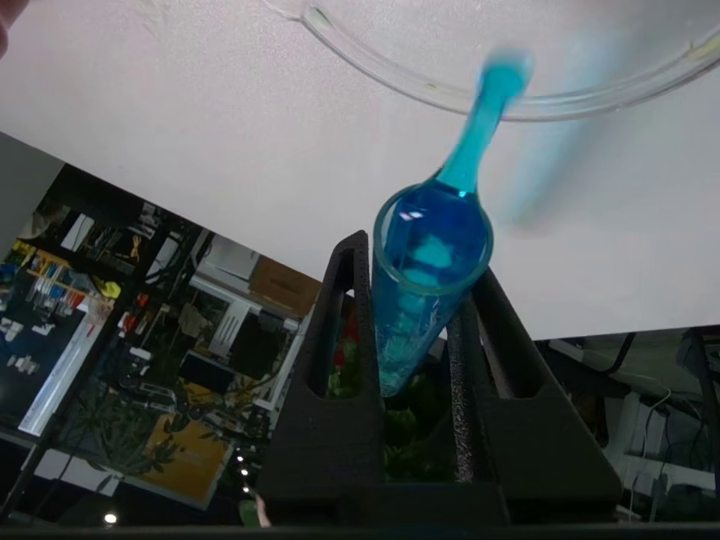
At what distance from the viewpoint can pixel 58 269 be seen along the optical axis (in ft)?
6.69

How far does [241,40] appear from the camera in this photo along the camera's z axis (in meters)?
0.19

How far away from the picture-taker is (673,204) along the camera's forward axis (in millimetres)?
170

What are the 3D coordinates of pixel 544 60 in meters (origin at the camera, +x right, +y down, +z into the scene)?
(0.053, -0.061, 0.138)

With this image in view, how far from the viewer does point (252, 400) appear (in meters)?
2.95

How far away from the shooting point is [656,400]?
303.2 cm

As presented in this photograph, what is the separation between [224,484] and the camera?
3468mm

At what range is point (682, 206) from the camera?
0.554 feet

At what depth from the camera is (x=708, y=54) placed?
0.247 ft

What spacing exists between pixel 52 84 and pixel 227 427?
2.89m

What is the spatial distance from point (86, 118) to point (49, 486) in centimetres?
386.6

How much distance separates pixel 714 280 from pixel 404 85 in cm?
17.8

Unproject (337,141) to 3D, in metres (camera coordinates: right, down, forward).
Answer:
(-0.010, -0.060, 0.225)

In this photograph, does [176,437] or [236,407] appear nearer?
[236,407]

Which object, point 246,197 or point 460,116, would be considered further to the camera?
point 246,197

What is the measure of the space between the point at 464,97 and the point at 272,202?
0.24 metres

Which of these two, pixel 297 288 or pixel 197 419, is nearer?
pixel 297 288

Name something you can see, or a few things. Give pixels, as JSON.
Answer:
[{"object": "blue stream", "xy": [484, 120]}, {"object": "beaker", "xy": [433, 240]}]
